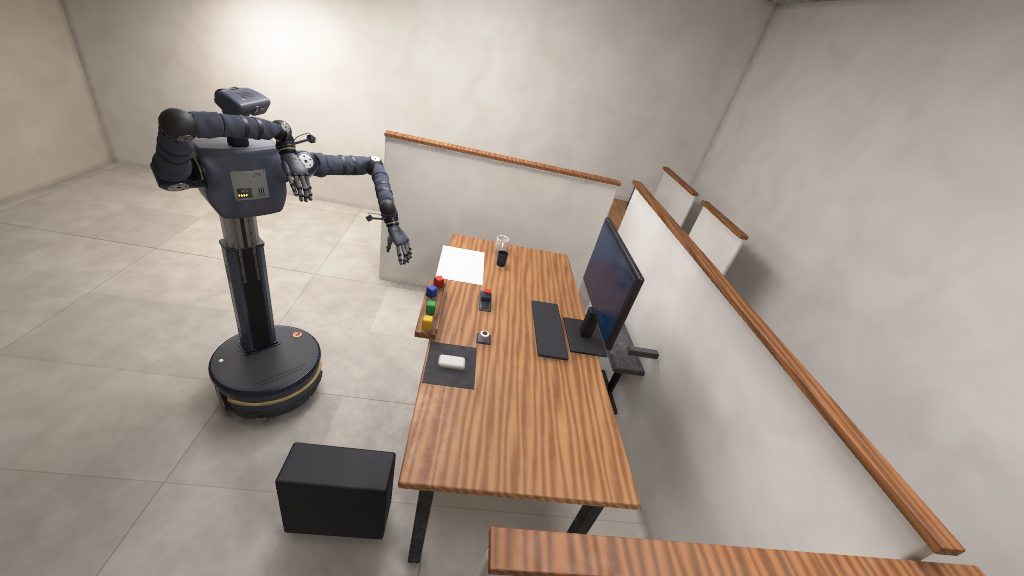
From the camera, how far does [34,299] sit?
2497mm

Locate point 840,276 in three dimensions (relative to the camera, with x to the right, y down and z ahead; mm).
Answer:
(2095, -73, 2549)

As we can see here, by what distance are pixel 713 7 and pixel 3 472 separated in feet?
17.910

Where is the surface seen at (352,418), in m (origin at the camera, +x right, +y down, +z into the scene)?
(-0.917, 0.750, 2.298)

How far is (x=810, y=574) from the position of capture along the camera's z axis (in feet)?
2.938

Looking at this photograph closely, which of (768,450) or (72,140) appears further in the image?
(72,140)

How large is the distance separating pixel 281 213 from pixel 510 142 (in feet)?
7.940

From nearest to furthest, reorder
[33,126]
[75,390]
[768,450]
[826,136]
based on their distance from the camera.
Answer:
1. [768,450]
2. [75,390]
3. [826,136]
4. [33,126]

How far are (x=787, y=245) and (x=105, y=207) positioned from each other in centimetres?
560.8

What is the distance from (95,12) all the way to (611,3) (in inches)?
175.20

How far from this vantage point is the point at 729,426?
1.665 metres

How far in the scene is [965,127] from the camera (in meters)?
2.024

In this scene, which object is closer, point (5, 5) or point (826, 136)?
point (826, 136)

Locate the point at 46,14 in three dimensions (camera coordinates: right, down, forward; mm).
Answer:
(-3835, -2253, 3294)

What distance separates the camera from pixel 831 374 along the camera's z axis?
2501mm

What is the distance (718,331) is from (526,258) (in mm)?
1332

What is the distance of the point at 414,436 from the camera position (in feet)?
4.792

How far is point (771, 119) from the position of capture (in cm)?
338.9

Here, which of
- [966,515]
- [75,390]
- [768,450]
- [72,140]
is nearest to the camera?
[768,450]

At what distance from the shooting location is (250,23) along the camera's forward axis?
3.507 metres

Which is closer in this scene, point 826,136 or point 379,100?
point 826,136

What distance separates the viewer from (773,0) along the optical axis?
345.9cm

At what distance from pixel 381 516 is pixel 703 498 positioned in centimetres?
138.4
